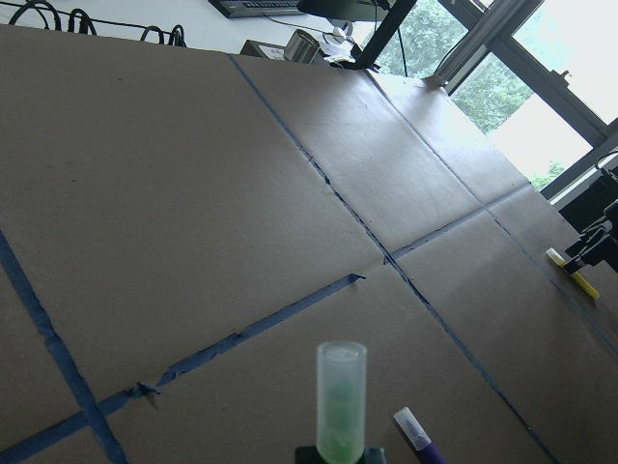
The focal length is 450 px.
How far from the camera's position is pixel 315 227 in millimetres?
536

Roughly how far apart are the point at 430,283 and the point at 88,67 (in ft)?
1.59

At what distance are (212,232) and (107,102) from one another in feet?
0.60

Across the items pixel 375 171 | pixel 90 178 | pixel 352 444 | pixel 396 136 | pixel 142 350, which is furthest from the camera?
pixel 396 136

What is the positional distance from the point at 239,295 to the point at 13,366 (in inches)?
7.10

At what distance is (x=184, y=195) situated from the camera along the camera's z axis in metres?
0.45

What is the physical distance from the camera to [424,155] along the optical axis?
89.0 cm

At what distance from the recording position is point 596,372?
70.7cm

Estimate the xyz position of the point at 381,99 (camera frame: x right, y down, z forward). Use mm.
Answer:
(155, -291, 965)

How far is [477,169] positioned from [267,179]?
0.65 m

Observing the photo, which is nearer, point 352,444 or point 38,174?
point 352,444

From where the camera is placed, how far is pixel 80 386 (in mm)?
286

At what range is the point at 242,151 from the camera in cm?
55.1

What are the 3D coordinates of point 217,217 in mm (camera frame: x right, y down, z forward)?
(-93, -17, 453)

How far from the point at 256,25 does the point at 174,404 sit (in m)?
1.02

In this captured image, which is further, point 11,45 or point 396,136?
point 396,136

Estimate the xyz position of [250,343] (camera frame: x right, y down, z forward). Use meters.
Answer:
(-0.050, 0.092, 0.379)

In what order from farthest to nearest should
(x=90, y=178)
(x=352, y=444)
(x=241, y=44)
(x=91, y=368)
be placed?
(x=241, y=44) → (x=90, y=178) → (x=91, y=368) → (x=352, y=444)

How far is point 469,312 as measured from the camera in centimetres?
60.8

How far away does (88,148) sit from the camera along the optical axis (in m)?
0.42

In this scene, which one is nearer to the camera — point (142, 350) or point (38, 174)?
point (142, 350)

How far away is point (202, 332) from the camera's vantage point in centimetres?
36.1

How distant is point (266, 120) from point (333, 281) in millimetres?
268
